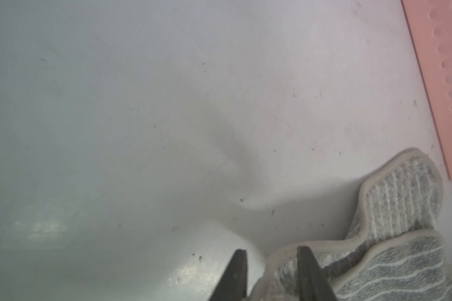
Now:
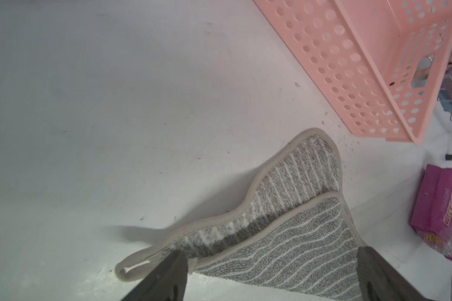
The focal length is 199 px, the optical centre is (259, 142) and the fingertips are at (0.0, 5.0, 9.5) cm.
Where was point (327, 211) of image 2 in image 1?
[425, 254]
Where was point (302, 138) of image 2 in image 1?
[406, 157]
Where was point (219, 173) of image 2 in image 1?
[326, 173]
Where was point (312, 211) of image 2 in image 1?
[405, 249]
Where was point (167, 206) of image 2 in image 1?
[269, 194]
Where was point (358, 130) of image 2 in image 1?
out of view
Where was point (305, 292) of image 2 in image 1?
out of view
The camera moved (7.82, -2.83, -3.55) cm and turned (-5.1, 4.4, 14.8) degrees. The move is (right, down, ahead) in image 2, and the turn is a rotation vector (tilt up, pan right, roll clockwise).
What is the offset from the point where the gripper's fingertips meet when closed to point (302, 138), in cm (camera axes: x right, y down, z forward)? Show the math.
In image 1: (406, 157)
Lens distortion: small
With the camera's turn undone = (406, 157) rotated by (5.1, -4.4, -14.8) degrees = (381, 105)
Disparity in x = 381 − 302 = 79 px
Pixels from centre = 381 − 259 = 122 px
Depth = (focal length × move right − pixels from centre × move ahead) ÷ disparity = (199 × 7.82 − 122 × (-3.55)) ÷ 79 = (1556.18 − (-433.1)) ÷ 79 = 1989.28 ÷ 79 = 25.2 cm
Right of the camera = (x − centre x) × depth ÷ focal length = (302 − 259) × 25.2 ÷ 199 = 5.4 cm
Down from the camera = (y − centre y) × depth ÷ focal length = (138 − 142) × 25.2 ÷ 199 = -0.5 cm
From the fingertips = (right, down, depth) − fingertips = (5.4, -0.5, 25.2) − (0.0, 5.0, 9.5) = (5.4, -5.5, 15.7) cm
Between the fingers? no
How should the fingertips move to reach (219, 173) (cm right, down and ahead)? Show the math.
In image 1: (326, 173)
Lens distortion: small
With the camera's turn undone = (326, 173) rotated by (5.1, -4.4, -14.8) degrees = (312, 139)
Disparity in x = 312 − 219 = 93 px
Pixels from centre = 312 − 259 = 53 px
Depth = (focal length × move right − pixels from centre × move ahead) ÷ disparity = (199 × 7.82 − 53 × (-3.55)) ÷ 93 = (1556.18 − (-188.15)) ÷ 93 = 1744.33 ÷ 93 = 18.8 cm
Right of the camera = (x − centre x) × depth ÷ focal length = (219 − 259) × 18.8 ÷ 199 = -3.8 cm
Down from the camera = (y − centre y) × depth ÷ focal length = (173 − 142) × 18.8 ÷ 199 = 2.9 cm
From the fingertips = (right, down, depth) − fingertips = (-3.8, 2.9, 18.8) − (0.0, 5.0, 9.5) = (-3.8, -2.1, 9.3) cm
Between the fingers? no
